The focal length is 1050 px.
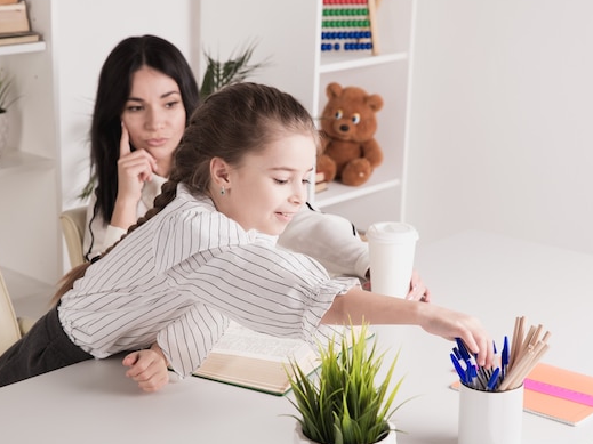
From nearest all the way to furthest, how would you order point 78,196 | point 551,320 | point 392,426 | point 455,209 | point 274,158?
1. point 392,426
2. point 274,158
3. point 551,320
4. point 78,196
5. point 455,209

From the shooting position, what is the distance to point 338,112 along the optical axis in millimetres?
3665

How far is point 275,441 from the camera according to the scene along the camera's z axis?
1479mm

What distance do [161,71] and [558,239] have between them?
1883 mm

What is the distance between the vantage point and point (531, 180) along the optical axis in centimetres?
396

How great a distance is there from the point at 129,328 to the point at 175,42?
2.05m

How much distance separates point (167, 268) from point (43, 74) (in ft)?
5.13

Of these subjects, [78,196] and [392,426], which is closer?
[392,426]

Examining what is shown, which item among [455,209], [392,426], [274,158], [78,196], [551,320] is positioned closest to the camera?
[392,426]

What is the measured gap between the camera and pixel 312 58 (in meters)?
3.28

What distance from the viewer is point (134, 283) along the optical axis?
5.50ft

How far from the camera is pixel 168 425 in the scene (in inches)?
59.9

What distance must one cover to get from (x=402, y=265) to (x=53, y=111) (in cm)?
138

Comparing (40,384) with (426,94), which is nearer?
(40,384)

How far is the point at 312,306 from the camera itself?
4.80 ft

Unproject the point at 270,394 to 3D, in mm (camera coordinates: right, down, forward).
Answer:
(-41, 269, 1633)

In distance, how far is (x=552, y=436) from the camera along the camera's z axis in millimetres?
1518

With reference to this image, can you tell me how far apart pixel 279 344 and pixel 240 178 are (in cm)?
33

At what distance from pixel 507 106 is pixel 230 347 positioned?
8.06ft

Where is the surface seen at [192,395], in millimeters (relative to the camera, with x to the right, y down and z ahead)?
(-161, 269, 1625)

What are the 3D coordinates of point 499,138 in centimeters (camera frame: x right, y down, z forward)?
(78, -32, 402)

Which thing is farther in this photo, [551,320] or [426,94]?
[426,94]

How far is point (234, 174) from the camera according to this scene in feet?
5.39
